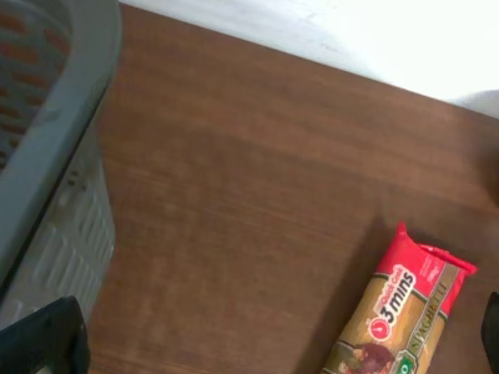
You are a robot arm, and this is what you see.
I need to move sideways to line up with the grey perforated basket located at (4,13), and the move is 15.3 cm left.
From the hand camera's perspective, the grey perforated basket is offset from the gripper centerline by 5.5 cm up.
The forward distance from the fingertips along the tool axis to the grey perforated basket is 16.2 cm.
